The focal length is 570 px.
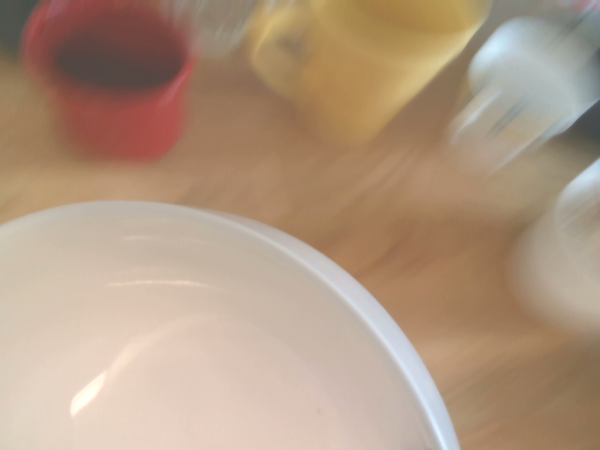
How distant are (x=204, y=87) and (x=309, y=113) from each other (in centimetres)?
8.1

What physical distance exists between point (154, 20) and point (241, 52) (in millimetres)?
101

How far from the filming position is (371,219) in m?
0.41

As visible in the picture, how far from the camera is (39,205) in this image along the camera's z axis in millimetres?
354

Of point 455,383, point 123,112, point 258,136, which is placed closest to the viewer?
point 123,112

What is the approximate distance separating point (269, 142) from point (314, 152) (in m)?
0.04

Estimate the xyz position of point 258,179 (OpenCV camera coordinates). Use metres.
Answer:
(-0.031, -0.029, 0.403)

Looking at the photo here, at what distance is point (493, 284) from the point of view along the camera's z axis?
0.41 meters

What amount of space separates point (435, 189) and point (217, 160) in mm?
169

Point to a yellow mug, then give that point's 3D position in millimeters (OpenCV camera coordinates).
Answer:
(366, 55), at (40, -101, 353)

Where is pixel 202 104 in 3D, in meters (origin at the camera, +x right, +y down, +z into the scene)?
(-0.073, -0.085, 0.421)

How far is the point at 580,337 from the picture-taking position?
0.41 m

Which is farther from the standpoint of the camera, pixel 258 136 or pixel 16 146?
pixel 258 136

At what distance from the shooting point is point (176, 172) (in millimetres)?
389

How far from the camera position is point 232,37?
1.447ft

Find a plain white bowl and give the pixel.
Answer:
(188,346)

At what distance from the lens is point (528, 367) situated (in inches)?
15.03

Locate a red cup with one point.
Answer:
(112, 79)

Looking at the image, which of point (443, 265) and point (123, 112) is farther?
point (443, 265)

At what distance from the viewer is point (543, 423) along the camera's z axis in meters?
0.36
